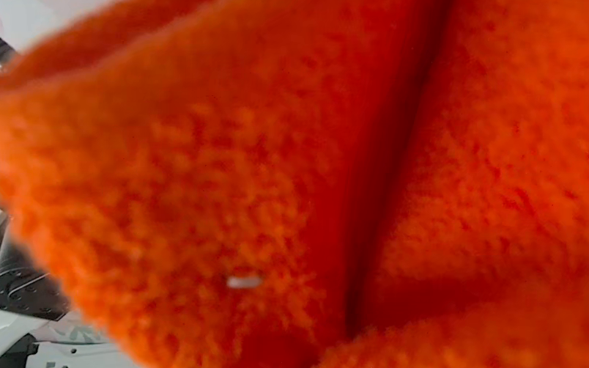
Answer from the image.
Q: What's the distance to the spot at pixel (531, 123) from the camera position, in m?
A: About 0.06 m.
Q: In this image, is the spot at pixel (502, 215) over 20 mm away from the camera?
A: yes
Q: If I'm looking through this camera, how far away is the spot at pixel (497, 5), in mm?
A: The camera is 64 mm from the spot at pixel (497, 5).
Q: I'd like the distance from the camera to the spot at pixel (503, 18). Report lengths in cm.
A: Around 6 cm.
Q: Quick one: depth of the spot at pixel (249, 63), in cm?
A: 6 cm from the camera.
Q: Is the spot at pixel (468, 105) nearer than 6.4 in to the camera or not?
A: yes
